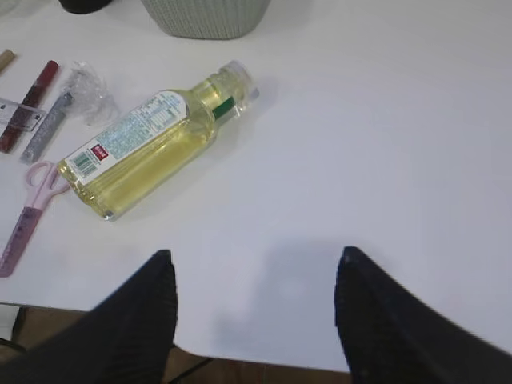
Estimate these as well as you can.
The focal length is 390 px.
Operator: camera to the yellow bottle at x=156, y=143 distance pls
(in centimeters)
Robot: Somewhere near 35.8 cm.
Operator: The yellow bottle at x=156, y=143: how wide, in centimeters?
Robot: I'd estimate 7.1 cm.
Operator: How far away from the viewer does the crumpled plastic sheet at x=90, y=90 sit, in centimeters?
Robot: Roughly 44.8 cm from the viewpoint.
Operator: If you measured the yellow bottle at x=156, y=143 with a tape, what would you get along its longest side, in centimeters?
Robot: Around 19.9 cm long.
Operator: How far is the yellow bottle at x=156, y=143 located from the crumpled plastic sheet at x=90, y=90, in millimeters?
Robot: Just about 149 mm.
